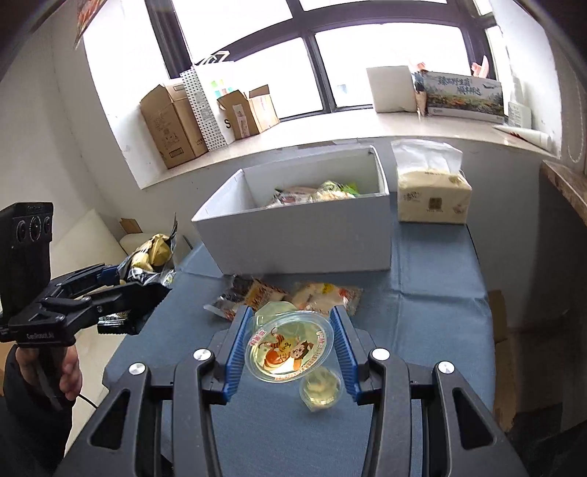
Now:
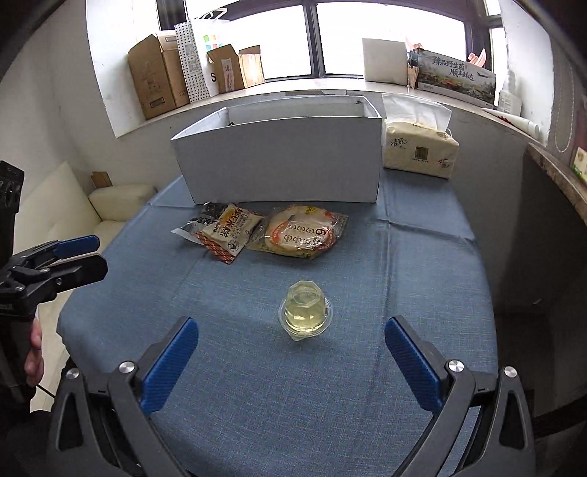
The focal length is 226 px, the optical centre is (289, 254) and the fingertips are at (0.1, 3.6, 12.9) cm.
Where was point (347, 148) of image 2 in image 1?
[358, 227]
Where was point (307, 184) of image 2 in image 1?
[323, 259]
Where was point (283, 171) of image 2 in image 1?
[300, 250]
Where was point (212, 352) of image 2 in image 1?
[240, 418]
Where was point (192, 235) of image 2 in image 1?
[222, 312]
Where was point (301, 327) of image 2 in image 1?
[316, 399]
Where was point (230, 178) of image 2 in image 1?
[252, 255]
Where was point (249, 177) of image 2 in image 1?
[270, 254]
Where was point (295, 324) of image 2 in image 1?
[311, 397]
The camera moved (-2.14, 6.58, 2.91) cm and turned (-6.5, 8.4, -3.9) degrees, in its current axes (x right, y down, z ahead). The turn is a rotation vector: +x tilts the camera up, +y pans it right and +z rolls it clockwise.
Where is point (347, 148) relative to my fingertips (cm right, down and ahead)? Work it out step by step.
Same point in image 1: (358, 227)
Lens distortion: too large to triangulate
Estimated depth ≈ 24.3 cm
Right of the camera ≈ 6.9 cm
Down from the camera ≈ -12.6 cm
Offset = (right, down, depth) − fingertips = (6.9, -12.6, 24.3) − (0.1, 3.6, 12.9) = (6.8, -16.2, 11.4) cm
Between the fingers? no
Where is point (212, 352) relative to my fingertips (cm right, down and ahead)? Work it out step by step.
Same point in image 1: (240, 418)
Lens distortion: too large to triangulate
Estimated depth ≈ 17.7 cm
Right of the camera ≈ -6.7 cm
Down from the camera ≈ 8.7 cm
Offset = (right, down, depth) − fingertips = (-6.7, 8.7, 17.7) − (0.1, 3.6, 12.9) = (-6.8, 5.1, 4.8) cm
Between the fingers? no
